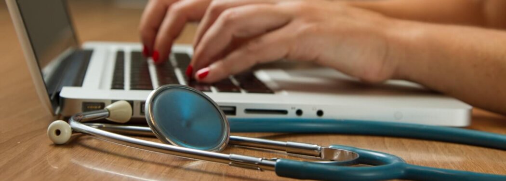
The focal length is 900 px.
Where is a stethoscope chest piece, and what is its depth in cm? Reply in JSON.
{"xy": [186, 118], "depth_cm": 43.4}
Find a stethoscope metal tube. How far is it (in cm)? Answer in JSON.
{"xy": [254, 143], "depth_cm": 44.2}
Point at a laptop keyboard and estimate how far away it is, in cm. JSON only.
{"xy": [171, 76], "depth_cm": 59.2}
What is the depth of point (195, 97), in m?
0.443
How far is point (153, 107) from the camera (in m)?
0.427
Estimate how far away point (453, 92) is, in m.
0.559
